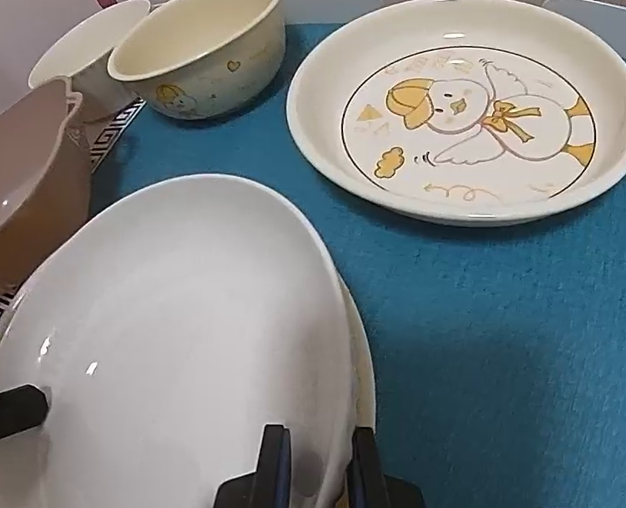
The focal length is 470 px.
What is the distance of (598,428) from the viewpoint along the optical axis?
0.485 feet

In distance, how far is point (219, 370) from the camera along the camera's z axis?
17.0 cm

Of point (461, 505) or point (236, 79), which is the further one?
point (236, 79)

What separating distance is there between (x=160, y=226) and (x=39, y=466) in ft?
0.394

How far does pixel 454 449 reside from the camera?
6.32 inches

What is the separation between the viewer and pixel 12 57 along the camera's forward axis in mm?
671

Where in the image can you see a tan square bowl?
[5,206]

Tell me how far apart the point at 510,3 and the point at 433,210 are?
174 millimetres

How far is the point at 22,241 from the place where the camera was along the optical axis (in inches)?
9.44

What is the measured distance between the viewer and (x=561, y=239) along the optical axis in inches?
7.65

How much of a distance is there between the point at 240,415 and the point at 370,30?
0.783ft

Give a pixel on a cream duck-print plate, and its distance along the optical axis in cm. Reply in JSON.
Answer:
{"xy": [467, 106], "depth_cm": 24.7}

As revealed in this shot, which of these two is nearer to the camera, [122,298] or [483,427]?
[483,427]

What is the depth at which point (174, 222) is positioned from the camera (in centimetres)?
18.5

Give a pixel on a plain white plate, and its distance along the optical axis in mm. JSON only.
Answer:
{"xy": [174, 337], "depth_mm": 182}

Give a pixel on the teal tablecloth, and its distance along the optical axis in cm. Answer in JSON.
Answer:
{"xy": [582, 337], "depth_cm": 16.9}

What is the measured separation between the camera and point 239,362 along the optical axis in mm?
168

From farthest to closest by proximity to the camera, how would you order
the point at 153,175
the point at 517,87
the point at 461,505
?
the point at 153,175, the point at 517,87, the point at 461,505

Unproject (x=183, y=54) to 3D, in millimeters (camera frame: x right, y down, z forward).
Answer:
(-98, -156, 333)

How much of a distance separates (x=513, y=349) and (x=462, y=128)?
0.403ft

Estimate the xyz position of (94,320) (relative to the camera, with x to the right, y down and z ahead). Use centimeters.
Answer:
(-9.6, 2.7, 19.2)
